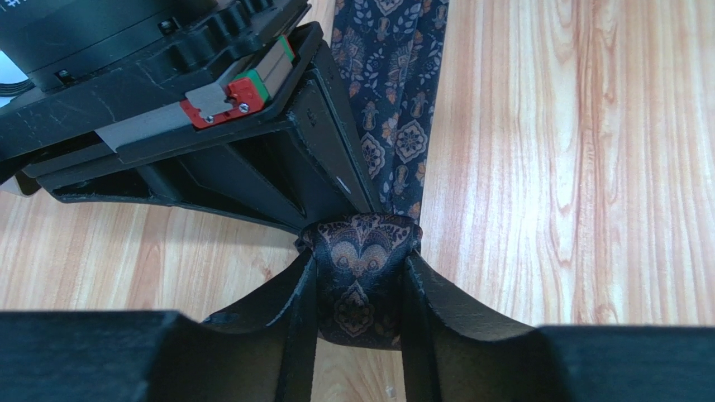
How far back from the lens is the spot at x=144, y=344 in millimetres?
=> 33 mm
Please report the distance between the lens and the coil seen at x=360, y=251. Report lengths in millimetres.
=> 128 mm
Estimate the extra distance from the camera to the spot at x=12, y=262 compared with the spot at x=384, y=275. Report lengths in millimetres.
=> 50 mm
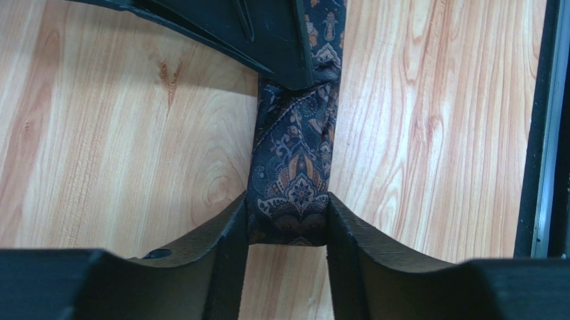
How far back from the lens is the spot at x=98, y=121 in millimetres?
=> 153 mm
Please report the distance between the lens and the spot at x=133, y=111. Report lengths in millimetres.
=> 154 mm
